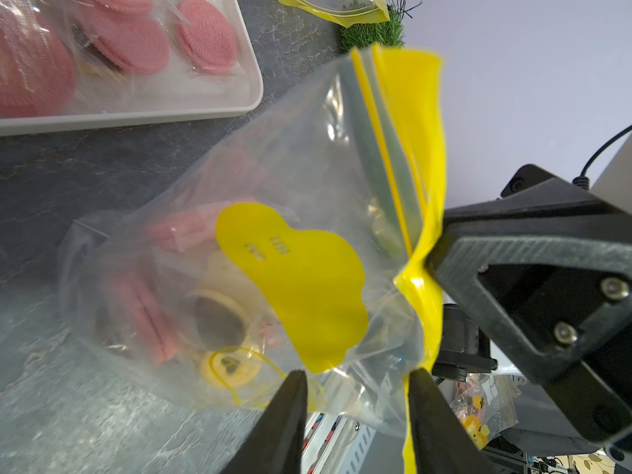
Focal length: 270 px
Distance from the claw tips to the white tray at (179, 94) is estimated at 20.8 cm.
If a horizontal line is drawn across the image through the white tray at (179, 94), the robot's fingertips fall below it.
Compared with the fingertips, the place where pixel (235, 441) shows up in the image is lower.
